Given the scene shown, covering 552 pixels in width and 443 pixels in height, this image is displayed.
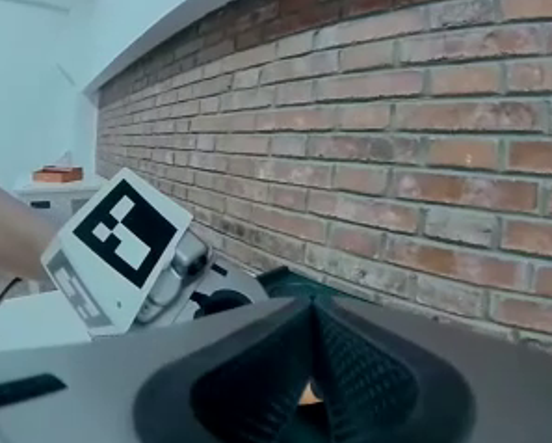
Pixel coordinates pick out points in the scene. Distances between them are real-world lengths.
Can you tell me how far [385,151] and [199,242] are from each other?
14.89 inches

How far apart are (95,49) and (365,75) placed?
203.2 centimetres

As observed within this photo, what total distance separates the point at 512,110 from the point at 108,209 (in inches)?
19.16

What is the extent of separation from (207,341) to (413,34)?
52.9 cm

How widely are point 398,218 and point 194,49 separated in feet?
3.005

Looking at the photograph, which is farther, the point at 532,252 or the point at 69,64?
the point at 69,64

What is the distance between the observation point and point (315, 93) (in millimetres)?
552

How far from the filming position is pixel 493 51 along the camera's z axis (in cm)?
29.7

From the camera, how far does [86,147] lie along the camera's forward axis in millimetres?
2150

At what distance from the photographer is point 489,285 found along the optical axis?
375 mm

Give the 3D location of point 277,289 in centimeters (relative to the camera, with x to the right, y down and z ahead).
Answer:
(0.2, 10.1, 42.4)

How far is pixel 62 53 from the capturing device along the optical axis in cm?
183.6

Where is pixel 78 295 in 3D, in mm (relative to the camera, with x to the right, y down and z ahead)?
(-120, 49, 160)

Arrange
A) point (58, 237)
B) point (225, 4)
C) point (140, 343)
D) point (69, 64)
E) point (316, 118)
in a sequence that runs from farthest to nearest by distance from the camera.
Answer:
point (69, 64)
point (225, 4)
point (316, 118)
point (58, 237)
point (140, 343)

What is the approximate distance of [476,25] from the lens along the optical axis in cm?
30.1

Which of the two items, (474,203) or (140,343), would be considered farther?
(474,203)

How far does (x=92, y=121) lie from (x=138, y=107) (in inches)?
45.35

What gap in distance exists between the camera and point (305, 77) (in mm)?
561

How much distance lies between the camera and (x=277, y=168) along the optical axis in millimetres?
665

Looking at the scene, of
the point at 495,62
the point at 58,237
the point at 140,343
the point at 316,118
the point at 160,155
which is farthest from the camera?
the point at 160,155

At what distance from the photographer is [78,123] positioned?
2.062 meters

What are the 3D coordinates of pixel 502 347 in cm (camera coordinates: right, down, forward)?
(5.9, 3.7, 6.2)

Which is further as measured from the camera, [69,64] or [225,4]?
[69,64]
